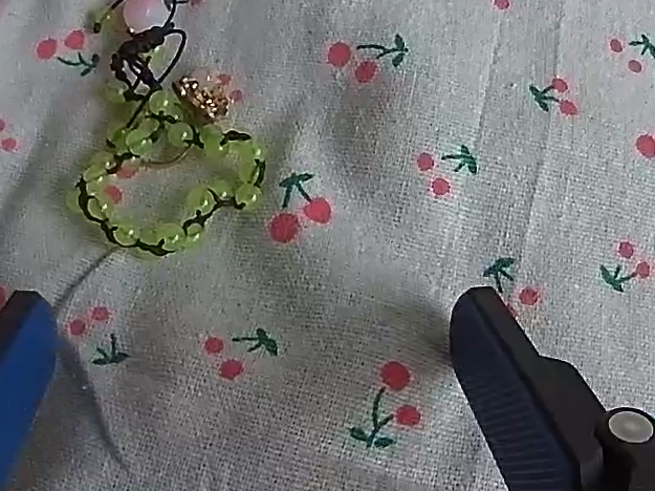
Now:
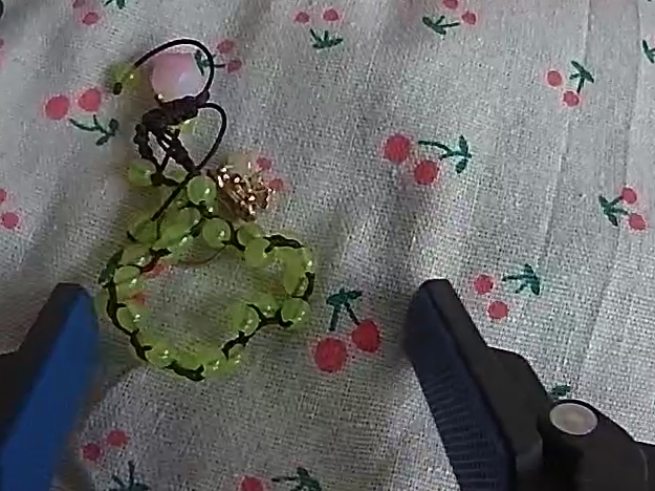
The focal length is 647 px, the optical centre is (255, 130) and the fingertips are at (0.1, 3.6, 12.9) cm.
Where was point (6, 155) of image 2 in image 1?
[4, 92]
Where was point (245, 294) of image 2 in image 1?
[204, 181]
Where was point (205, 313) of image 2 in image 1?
[173, 203]
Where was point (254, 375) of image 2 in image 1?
[217, 250]
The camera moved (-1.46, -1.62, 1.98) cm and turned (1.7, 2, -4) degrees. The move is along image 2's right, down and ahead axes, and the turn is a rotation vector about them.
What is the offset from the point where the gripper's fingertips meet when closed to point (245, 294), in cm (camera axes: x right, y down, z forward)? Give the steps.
Same point in image 1: (204, 181)
Lens distortion: small
Corrected for the turn = (204, 181) rotated by (-1.7, -2, 4) degrees = (177, 196)
Shift in y = 196 − 294 = -98 px
Pixels from centre = 196 − 130 = 66 px
Depth = (focal length × move down − pixels from centre × move ahead) / shift = (647 × (-1.62) − 66 × 1.98) / (-98) = (-1048.14 − 130.68) / (-98) = -1178.82 / (-98) = 12.0 cm
Right of the camera = (x − centre x) × depth / focal length = (245 − 255) × 12.0 / 647 = -0.2 cm
Down from the camera = (y − centre y) × depth / focal length = (294 − 130) × 12.0 / 647 = 3.0 cm
From the fingertips = (right, down, depth) − fingertips = (-0.2, 3.0, 12.0) − (0.1, 3.6, 12.9) = (-0.3, -0.6, -0.9) cm
If I closed now, would that point be between the fingertips? yes
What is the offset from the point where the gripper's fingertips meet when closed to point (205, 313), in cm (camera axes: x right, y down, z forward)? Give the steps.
Same point in image 1: (173, 203)
Lens distortion: small
Corrected for the turn = (173, 203) rotated by (-1.7, -2, 4) degrees = (144, 216)
Shift in y = 216 − 313 = -97 px
Pixels from centre = 216 − 130 = 86 px
Depth = (focal length × move down − pixels from centre × move ahead) / shift = (647 × (-1.62) − 86 × 1.98) / (-97) = (-1048.14 − 170.28) / (-97) = -1218.42 / (-97) = 12.6 cm
Right of the camera = (x − centre x) × depth / focal length = (205 − 255) × 12.6 / 647 = -1.0 cm
Down from the camera = (y − centre y) × depth / focal length = (313 − 130) × 12.6 / 647 = 3.6 cm
From the fingertips = (right, down, depth) − fingertips = (-1.0, 3.6, 12.6) − (0.1, 3.6, 12.9) = (-1.1, 0.0, -0.3) cm
If I closed now, would that point be between the fingertips? yes
